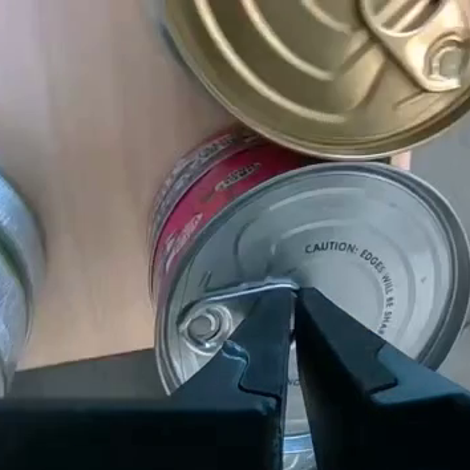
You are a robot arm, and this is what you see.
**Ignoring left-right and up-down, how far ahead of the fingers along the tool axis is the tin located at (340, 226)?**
1.3 centimetres

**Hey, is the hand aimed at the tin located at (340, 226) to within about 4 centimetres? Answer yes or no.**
yes

